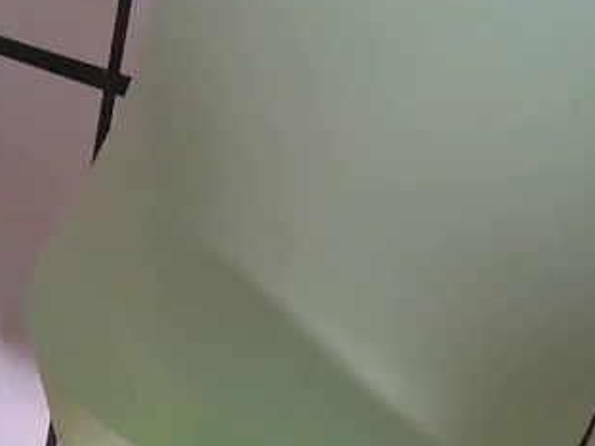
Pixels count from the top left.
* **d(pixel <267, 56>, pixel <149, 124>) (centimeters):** 2.9
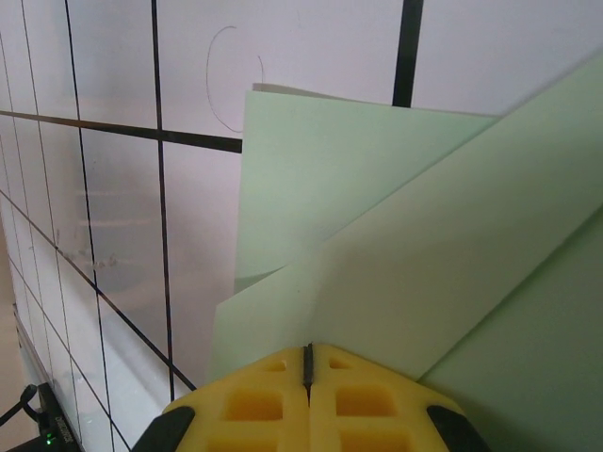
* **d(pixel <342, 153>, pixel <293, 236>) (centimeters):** 2.6
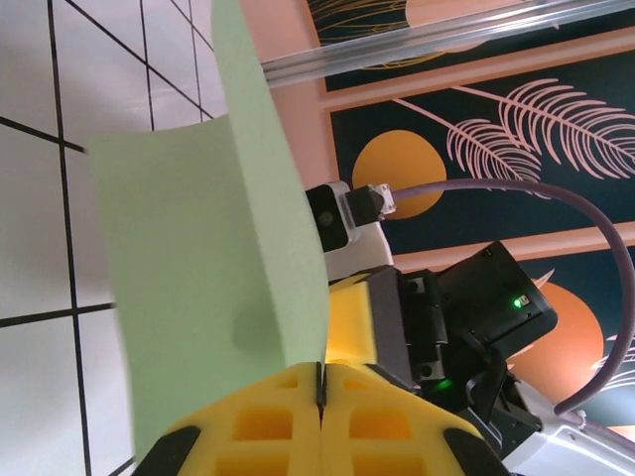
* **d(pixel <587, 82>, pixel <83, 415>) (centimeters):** 89.5
